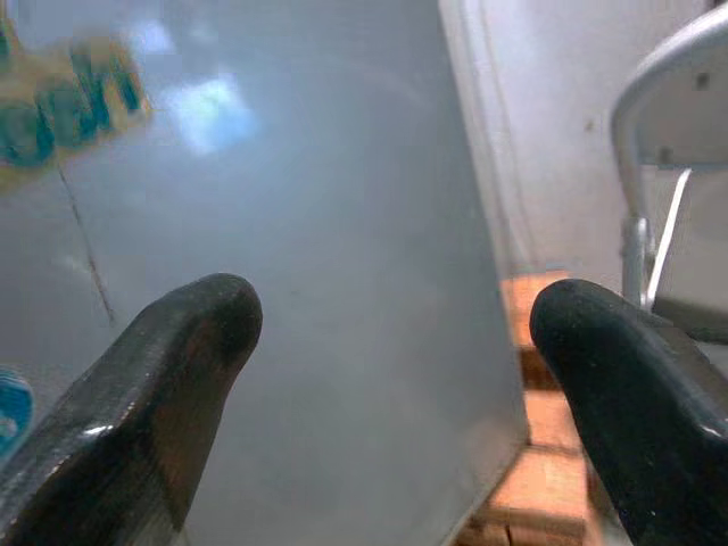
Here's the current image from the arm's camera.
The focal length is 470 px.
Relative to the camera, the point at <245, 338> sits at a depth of 3.7 inches.
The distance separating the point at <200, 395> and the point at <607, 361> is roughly 2.7 inches.
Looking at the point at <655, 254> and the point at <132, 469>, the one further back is the point at <655, 254>.
